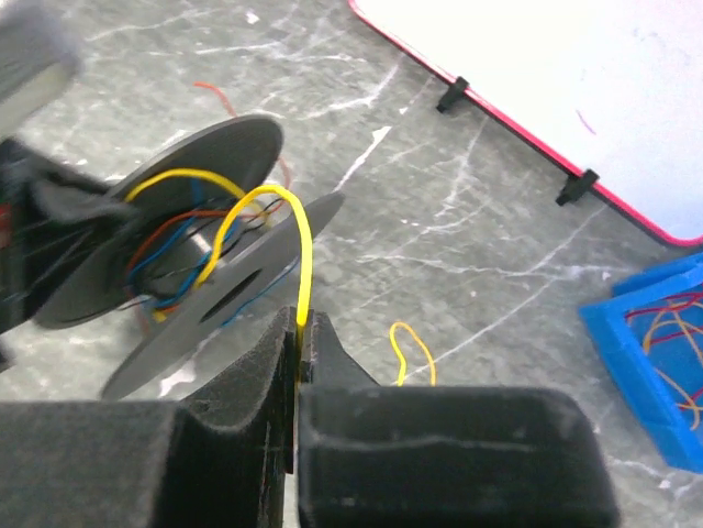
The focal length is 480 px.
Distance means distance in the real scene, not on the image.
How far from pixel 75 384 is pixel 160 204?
0.215 metres

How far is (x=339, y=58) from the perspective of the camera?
1.592 ft

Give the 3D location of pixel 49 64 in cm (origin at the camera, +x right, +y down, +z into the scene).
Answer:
(-6.3, -4.1, 9.4)

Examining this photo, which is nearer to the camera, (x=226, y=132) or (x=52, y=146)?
(x=226, y=132)

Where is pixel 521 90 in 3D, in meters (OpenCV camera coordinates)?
(0.160, -0.164, 0.460)

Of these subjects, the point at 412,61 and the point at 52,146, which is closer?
the point at 52,146

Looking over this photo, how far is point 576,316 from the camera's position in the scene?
0.468 meters

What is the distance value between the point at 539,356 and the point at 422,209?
0.175m

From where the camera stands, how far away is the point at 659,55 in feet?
1.380

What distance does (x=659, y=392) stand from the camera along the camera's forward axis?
15.97 inches

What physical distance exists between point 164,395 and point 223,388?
0.342 metres

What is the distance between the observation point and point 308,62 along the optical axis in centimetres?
47.8

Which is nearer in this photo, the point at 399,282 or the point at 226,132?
the point at 226,132

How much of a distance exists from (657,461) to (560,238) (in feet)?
0.727

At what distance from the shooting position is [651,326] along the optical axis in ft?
1.544

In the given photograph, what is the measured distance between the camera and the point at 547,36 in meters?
0.440

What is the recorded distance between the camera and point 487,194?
48.0 centimetres
